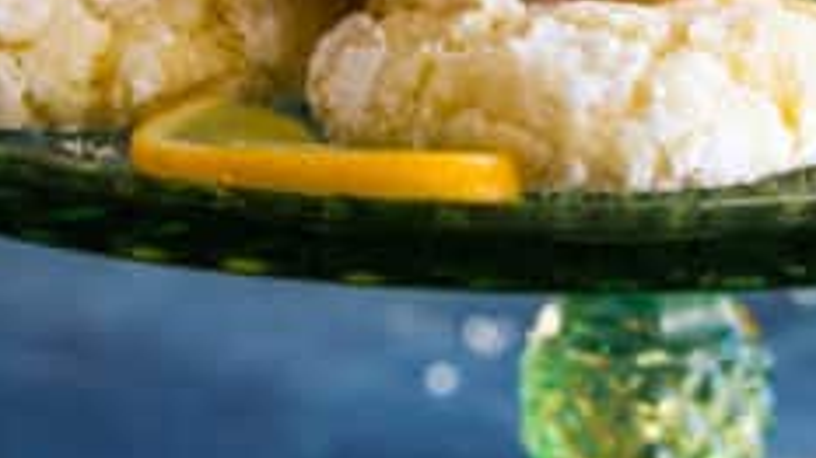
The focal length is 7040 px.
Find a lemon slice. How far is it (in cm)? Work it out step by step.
Position in the image: (313, 162)
Edge pixels: (134, 134), (516, 187)
Span in the image = sqrt((516 - 134)**2 + (187 - 134)**2) = 386 px
Real span ~ 4.3 cm
Distance from the camera = focal length * real span / span in the image = 7040 * 4.3 / 386 = 78.4 cm
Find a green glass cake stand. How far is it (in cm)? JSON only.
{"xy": [621, 428], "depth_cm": 87.4}
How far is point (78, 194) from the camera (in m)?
0.784
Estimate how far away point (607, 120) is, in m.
0.775
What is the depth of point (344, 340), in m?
1.010
